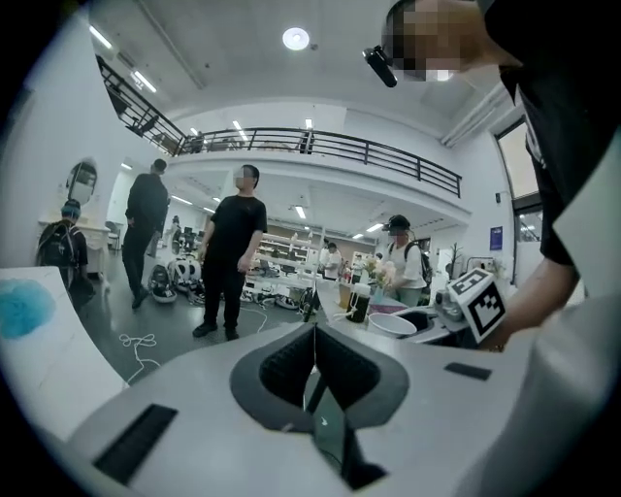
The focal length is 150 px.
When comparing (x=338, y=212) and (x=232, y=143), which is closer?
(x=232, y=143)

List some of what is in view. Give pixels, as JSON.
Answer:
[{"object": "cup", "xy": [393, 325]}]

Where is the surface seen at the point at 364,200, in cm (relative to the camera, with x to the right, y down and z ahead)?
(132.5, -128.2, 362.0)

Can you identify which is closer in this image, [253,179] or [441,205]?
[253,179]

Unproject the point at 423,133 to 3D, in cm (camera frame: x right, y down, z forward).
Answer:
(308.7, -326.6, 288.8)

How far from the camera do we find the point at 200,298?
67.97 inches

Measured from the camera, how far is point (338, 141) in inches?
114.92

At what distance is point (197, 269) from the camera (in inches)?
89.72

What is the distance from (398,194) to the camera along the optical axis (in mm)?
2625

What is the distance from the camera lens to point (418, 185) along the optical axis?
2534 mm

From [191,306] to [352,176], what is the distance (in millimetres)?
3405

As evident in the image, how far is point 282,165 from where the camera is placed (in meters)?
2.639

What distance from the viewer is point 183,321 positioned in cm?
118.5

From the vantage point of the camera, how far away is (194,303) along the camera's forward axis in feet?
5.325

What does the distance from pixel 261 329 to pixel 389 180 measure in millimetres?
3285

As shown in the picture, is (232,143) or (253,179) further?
(232,143)

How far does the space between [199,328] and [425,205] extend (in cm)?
416.5

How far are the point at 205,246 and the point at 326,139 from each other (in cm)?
337.3
